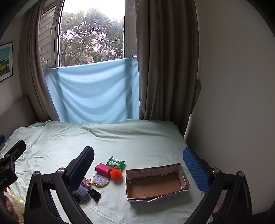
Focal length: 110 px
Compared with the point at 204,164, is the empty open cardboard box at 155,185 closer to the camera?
Nope
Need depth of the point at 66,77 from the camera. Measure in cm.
Approx. 94.2cm
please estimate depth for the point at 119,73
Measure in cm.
Approx. 100.2cm
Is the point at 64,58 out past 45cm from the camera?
Yep
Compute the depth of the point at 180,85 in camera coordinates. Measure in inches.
Approx. 34.1in
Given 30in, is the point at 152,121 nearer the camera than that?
Nope
